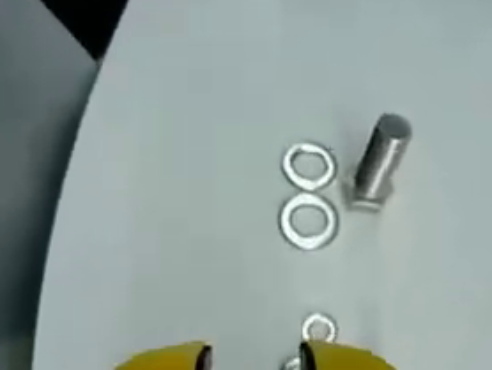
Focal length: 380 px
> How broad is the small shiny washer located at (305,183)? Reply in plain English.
35 mm or so.
